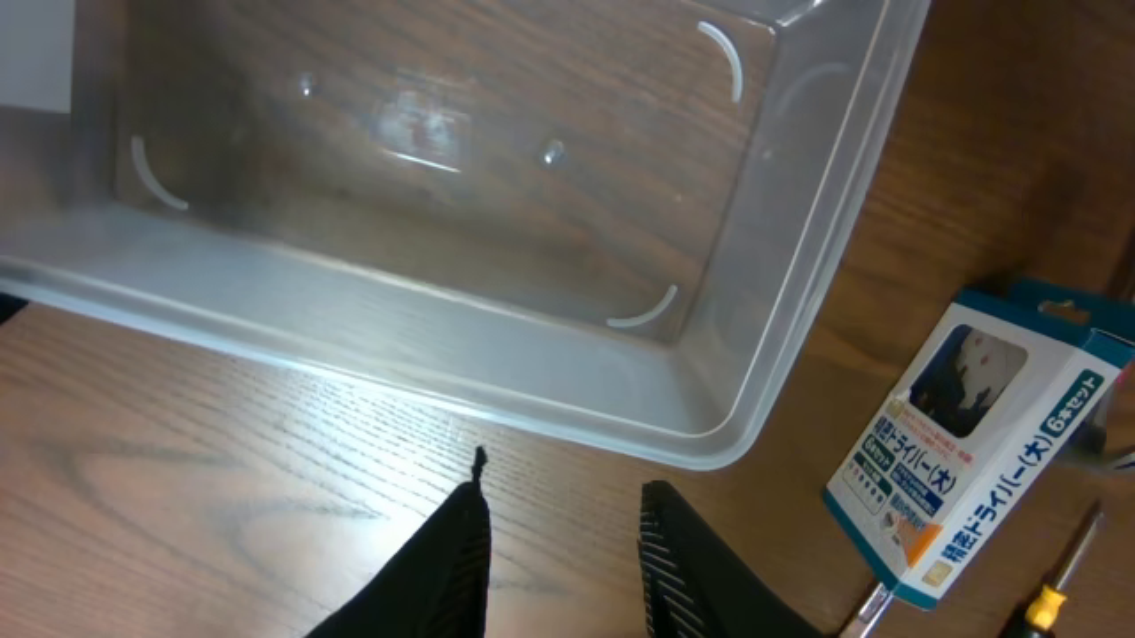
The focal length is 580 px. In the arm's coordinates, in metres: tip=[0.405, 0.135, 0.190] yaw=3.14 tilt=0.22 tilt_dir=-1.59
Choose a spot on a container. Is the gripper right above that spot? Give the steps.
Container: at (486, 204)
Going straight down, the gripper lands at: (563, 302)
Error right in the image ~ -0.037 m
Error up in the image ~ 0.048 m
Image right, in the arm's axes = (cos(yaw), sin(yaw)) = (cos(3.14), sin(3.14)) = (-1.000, 0.002)
Image up, in the arm's axes = (-sin(yaw), cos(yaw)) = (-0.002, -1.000)
Move = error right * image right + error up * image up = -0.037 * (-1.000, 0.002) + 0.048 * (-0.002, -1.000) = (0.037, -0.048) m
New position = tip + move = (0.405, 0.135) + (0.037, -0.048) = (0.442, 0.087) m
Distance to move = sqrt(0.037**2 + (-0.048)**2) = 0.061 m
Lined up (within 0.02 m)? 0.061 >= 0.02, so no
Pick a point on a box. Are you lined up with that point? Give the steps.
Box: at (1025, 353)
Going straight down, the gripper lands at: (563, 302)
Error right in the image ~ 0.189 m
Error up in the image ~ -0.010 m
Image right, in the arm's axes = (cos(yaw), sin(yaw)) = (cos(3.14), sin(3.14)) = (-1.000, 0.002)
Image up, in the arm's axes = (-sin(yaw), cos(yaw)) = (-0.002, -1.000)
Move = error right * image right + error up * image up = 0.189 * (-1.000, 0.002) + (-0.010) * (-0.002, -1.000) = (-0.189, 0.010) m
New position = tip + move = (0.405, 0.135) + (-0.189, 0.010) = (0.216, 0.145) m
Distance to move = sqrt((-0.189)**2 + 0.010**2) = 0.189 m
Lined up (within 0.02 m)? 0.189 >= 0.02, so no
